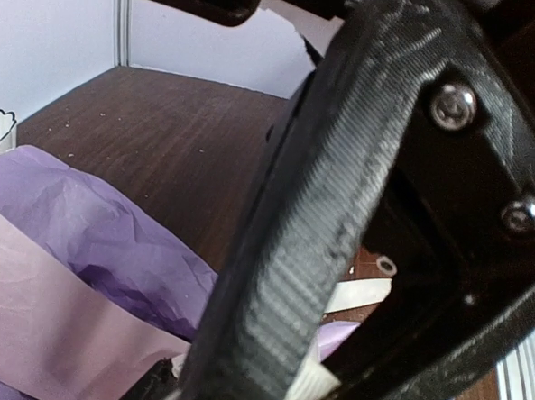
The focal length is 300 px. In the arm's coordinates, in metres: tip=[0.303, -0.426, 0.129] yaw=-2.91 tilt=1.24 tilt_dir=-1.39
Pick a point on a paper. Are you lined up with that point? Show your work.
Paper: at (94, 230)
Spot straight below the gripper: (257, 377)
Offset right in the picture ≈ -0.102 m
Offset up in the picture ≈ 0.095 m
Picture right, in the arm's axes = (cos(yaw), sin(yaw)) = (cos(-2.91), sin(-2.91)) = (-0.973, -0.230)
Picture up, in the arm's axes = (-sin(yaw), cos(yaw)) = (0.230, -0.973)
Move = offset right * picture right + offset up * picture up = -0.102 * (-0.973, -0.230) + 0.095 * (0.230, -0.973) = (0.121, -0.069) m
New position = tip + move = (0.303, -0.426) + (0.121, -0.069) = (0.424, -0.495) m
Length of the move = sqrt(0.121^2 + (-0.069)^2) = 0.139 m
Lined up (within 0.02 m)? 0.139 >= 0.02, so no
